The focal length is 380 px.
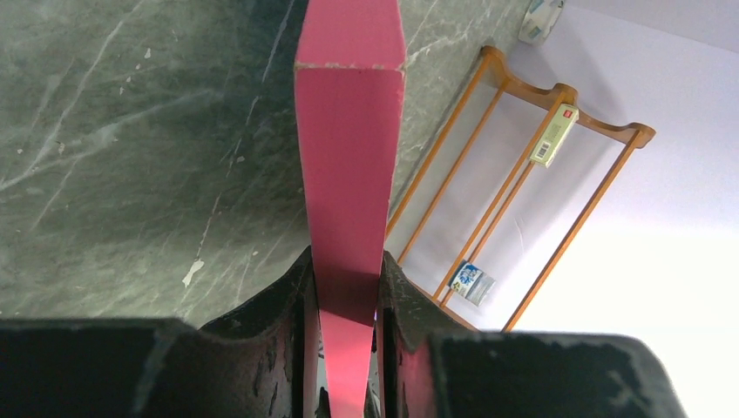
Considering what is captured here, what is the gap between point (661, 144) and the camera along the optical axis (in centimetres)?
71.8

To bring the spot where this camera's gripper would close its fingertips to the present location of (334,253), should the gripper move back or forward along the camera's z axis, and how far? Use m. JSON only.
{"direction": "back", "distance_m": 0.037}

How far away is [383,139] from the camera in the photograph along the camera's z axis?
8.1 centimetres

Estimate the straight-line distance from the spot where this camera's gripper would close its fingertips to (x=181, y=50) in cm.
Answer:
21.7

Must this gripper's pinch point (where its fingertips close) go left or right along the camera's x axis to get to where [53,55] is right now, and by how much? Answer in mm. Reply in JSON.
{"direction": "left", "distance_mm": 173}

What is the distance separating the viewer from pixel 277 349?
69 mm

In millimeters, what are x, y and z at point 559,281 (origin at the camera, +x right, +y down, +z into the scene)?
(414, 152, 808)

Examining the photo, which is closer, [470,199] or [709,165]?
[709,165]

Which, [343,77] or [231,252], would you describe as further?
[231,252]

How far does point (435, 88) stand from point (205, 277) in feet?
1.448

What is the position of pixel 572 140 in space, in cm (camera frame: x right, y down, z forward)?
(43.4, -15.1, 79.7)

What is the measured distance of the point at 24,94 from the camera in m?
0.212

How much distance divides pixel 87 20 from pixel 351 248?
22.6 cm

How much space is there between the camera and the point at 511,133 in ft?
2.777

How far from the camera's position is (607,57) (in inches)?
29.95

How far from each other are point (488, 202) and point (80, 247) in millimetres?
785

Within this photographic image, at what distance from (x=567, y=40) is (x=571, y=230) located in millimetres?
430

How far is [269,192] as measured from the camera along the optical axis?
425 mm

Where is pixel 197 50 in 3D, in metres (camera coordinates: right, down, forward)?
(-0.126, -0.118, 0.274)

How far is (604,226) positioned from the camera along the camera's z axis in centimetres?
76.7

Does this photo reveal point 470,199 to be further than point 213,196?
Yes

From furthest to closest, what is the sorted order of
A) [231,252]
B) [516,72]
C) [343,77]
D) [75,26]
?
1. [516,72]
2. [231,252]
3. [75,26]
4. [343,77]

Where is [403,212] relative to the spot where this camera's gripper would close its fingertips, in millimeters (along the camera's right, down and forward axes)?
(77, -14, 610)

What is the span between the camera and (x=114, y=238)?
0.993 ft

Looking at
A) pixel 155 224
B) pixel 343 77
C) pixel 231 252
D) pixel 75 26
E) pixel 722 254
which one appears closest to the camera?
pixel 343 77

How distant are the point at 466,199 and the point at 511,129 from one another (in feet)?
0.619

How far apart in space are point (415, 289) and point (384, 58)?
5.8 centimetres
